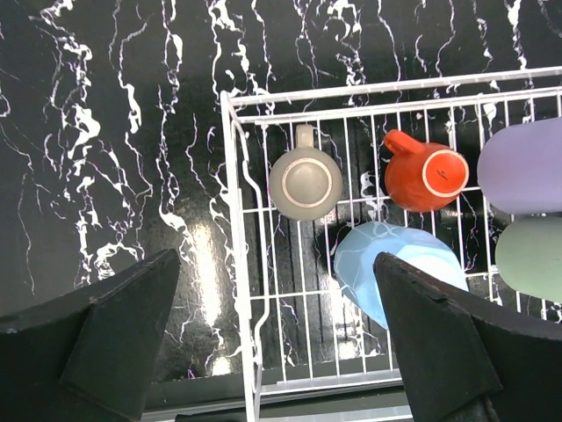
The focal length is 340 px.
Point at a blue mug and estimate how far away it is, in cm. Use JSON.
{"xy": [416, 246], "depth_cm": 22.2}
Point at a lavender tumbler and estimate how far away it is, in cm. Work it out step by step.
Location: (520, 169)
Edge pixels: (519, 125), (519, 214)
Apparent size = 214 - 125 = 89 px
True size ≈ 7.8 cm
Distance from the camera = focal length · true size / apparent size = 340 · 7.8 / 89 = 29.8 cm
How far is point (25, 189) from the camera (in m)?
0.367
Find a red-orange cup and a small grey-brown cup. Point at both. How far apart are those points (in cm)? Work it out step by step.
Red-orange cup: at (426, 175), depth ≈ 27.2 cm
Small grey-brown cup: at (305, 178), depth ≈ 27.3 cm
Offset across the image ≈ 9.7 cm
Depth offset = 27.3 - 27.2 = 0.1 cm
Distance = √(offset across the image² + depth offset²) = √(9.7² + 0.1²) = 9.7 cm
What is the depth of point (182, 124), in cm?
36.8
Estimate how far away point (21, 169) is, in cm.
36.6
